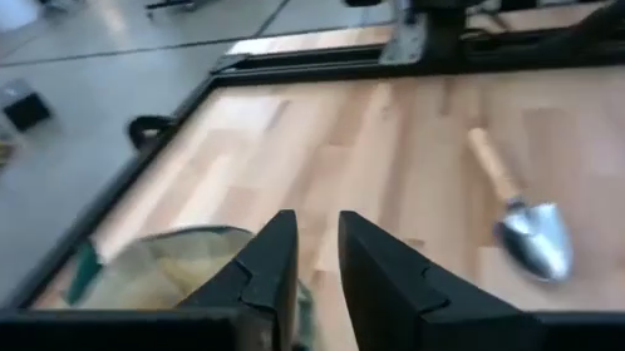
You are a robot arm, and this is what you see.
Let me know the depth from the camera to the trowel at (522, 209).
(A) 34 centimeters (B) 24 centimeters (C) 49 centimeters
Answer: A
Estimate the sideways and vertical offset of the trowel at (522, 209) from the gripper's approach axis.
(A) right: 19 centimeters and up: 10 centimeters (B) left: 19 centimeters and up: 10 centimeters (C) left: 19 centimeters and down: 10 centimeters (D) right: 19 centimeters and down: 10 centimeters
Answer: D
